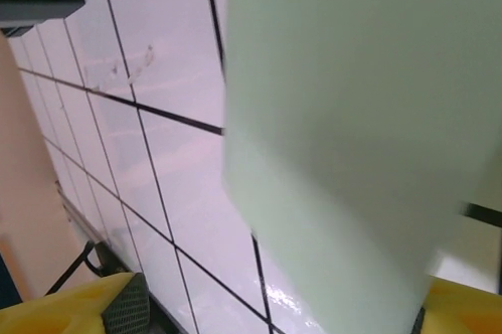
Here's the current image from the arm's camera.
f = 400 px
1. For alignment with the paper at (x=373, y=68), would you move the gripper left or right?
Right.
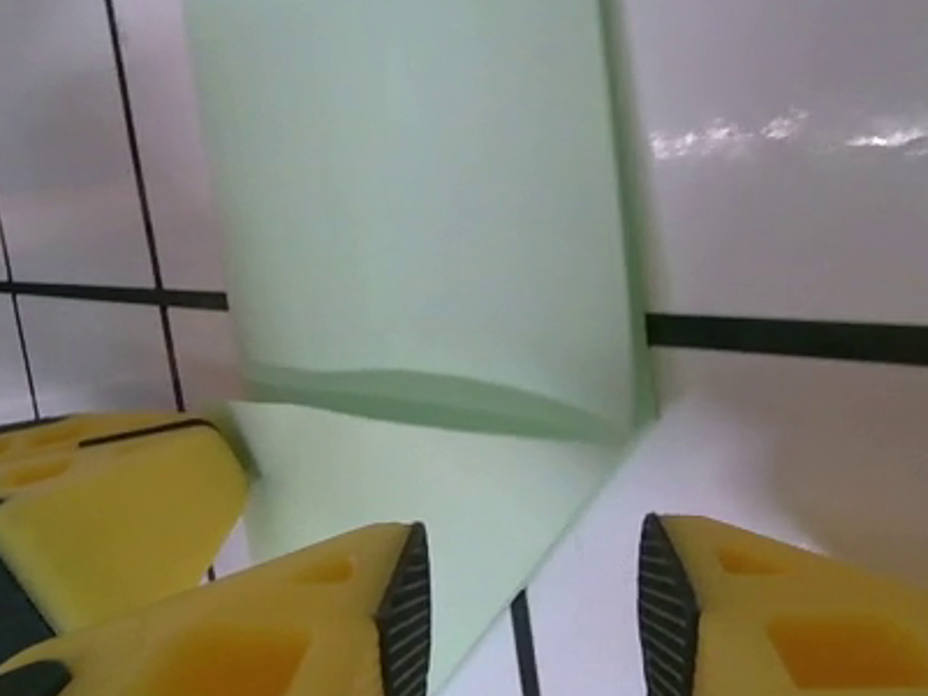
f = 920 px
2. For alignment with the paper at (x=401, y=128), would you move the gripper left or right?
Left.
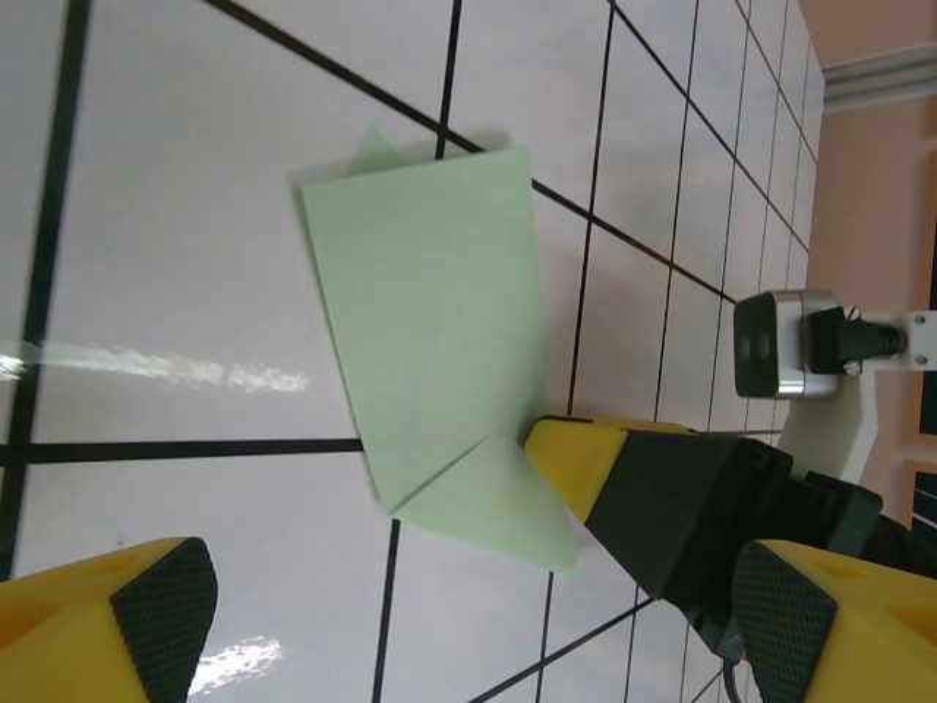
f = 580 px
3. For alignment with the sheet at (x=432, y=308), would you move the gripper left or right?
Left.
